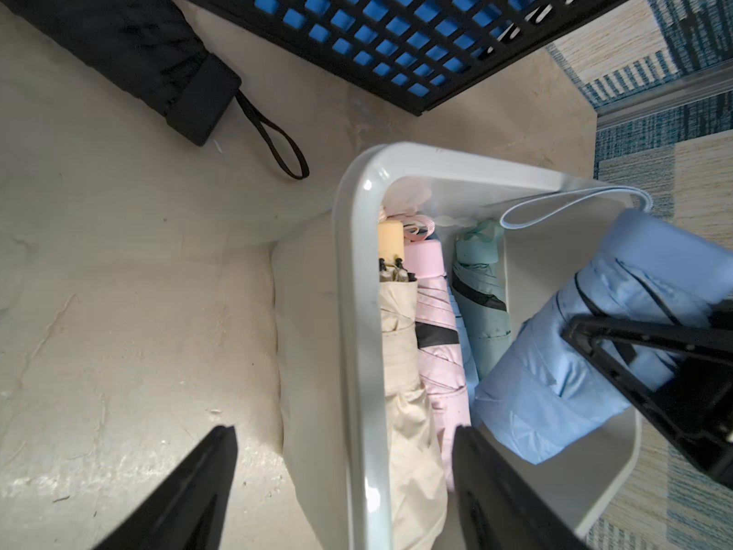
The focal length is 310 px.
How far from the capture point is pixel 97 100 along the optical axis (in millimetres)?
166

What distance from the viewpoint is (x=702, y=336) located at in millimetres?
164

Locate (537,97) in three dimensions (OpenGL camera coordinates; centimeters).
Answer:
(26.0, 25.5, -48.3)

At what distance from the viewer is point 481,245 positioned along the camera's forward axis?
303 mm

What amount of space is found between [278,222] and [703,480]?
706 millimetres

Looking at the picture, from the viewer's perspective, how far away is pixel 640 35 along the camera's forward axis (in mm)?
493

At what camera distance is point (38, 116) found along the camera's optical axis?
151 millimetres

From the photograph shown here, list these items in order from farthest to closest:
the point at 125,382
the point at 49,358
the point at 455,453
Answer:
the point at 125,382, the point at 49,358, the point at 455,453

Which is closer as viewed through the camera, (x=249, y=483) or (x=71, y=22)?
(x=71, y=22)

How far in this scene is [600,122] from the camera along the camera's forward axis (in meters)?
0.656

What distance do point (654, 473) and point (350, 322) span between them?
70.6 cm

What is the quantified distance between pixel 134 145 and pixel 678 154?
81.5cm

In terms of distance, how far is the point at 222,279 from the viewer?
0.209 m

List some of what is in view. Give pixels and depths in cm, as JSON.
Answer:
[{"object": "green umbrella", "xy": [481, 295], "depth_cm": 30.6}, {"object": "pink umbrella", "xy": [438, 333], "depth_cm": 20.1}]

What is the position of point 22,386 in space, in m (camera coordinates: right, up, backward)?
(-0.180, -0.055, -0.150)

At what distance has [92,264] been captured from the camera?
0.166 m

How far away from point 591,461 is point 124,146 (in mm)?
389

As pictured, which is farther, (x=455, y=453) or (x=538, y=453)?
(x=538, y=453)
